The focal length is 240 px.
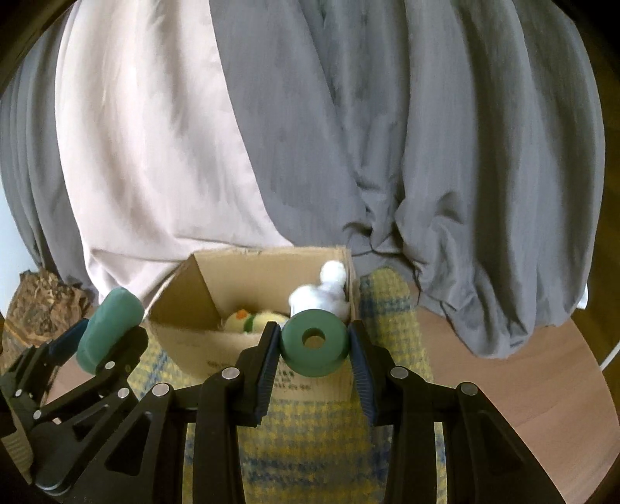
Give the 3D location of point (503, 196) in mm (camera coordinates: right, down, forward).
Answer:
(261, -95, 241)

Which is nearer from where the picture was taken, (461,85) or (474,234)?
(461,85)

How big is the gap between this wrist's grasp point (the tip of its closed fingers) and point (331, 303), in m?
0.131

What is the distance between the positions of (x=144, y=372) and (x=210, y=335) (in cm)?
26.1

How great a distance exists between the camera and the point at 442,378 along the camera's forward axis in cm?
29.1

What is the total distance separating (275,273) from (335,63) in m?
0.316

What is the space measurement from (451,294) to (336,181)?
268 millimetres

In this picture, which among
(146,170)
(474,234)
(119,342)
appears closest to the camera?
(119,342)

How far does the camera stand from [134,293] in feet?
1.304

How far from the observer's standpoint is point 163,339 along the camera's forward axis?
0.227 meters

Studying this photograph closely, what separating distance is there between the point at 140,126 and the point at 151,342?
0.400 meters

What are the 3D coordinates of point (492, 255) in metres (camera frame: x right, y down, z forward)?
(0.318, -0.019, 0.338)

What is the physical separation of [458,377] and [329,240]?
0.323m

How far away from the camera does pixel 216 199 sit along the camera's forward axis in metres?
0.377

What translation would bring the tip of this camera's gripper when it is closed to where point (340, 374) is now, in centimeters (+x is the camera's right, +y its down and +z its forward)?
(2.7, 7.5, 9.9)

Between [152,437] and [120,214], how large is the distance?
0.423 m

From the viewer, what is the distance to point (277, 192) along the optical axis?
0.416m

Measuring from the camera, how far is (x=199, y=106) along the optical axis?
1.016ft

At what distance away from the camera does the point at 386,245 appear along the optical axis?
0.450 meters

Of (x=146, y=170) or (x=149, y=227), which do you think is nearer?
(x=146, y=170)

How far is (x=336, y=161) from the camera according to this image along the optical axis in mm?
310

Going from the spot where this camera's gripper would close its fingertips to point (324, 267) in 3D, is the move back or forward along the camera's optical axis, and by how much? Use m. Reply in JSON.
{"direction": "forward", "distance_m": 0.185}

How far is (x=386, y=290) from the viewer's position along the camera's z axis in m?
0.455

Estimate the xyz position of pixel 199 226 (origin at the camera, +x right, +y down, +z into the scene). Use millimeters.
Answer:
(-205, -71, 396)

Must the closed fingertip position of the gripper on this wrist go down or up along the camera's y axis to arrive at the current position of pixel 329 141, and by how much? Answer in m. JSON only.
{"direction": "up", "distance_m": 0.203}

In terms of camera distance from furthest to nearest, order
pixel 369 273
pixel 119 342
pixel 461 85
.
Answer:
pixel 369 273
pixel 461 85
pixel 119 342
